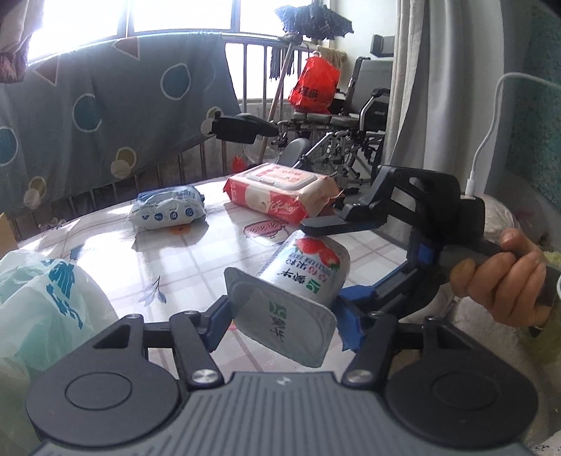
> Is a yogurt cup visible? Answer yes or no.
yes
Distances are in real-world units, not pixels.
> Measure pixel 237,221 to pixel 198,92, straight line. A rough figure will do.
Straight line: 123 cm.
> Where in the image do you see the table, and how far from the camera (in cm)?
105,232, 38 cm
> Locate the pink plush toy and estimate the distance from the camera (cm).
I can't see the pink plush toy here.
> Figure out whether pixel 222,191 or pixel 154,150 is nearer the camera.
Pixel 222,191 is closer.
